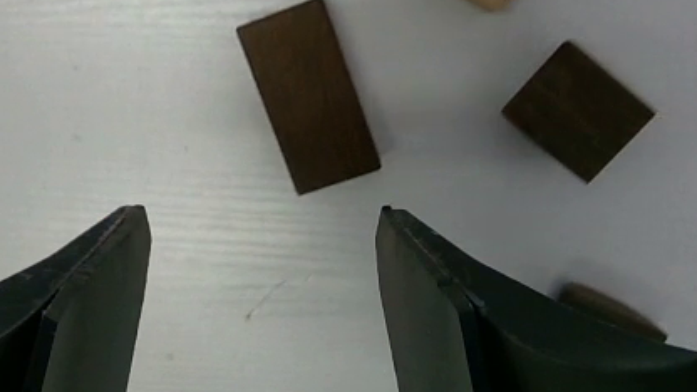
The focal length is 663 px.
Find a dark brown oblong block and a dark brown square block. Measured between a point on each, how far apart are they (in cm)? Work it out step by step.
Dark brown oblong block: at (307, 92), depth ≈ 21.4 cm
Dark brown square block: at (578, 109), depth ≈ 20.0 cm
Offset across the image ≈ 8.2 cm
Depth offset = 21.4 − 20.0 = 1.4 cm
Straight-line distance = √(offset across the image² + depth offset²) = √(8.2² + 1.4²) = 8.3 cm
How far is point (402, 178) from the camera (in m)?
0.227
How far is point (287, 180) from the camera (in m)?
0.233
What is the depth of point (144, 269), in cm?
14.9
